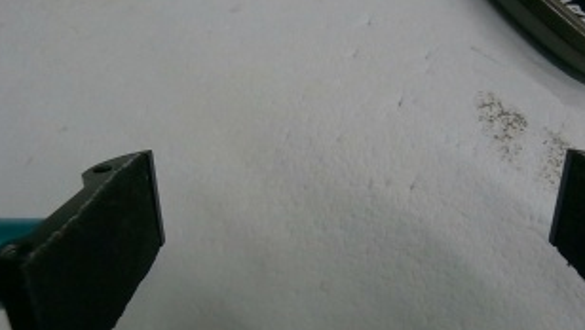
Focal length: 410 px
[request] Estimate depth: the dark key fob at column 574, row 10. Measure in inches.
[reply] ~5.9 inches
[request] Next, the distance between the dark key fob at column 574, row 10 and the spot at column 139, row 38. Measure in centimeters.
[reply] ~16.9 centimeters
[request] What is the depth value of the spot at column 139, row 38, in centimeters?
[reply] ~16.4 centimeters
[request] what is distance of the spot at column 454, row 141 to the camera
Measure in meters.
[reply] ~0.140 meters
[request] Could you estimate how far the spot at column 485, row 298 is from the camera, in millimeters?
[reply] ~116 millimeters
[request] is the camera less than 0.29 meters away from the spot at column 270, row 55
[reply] Yes
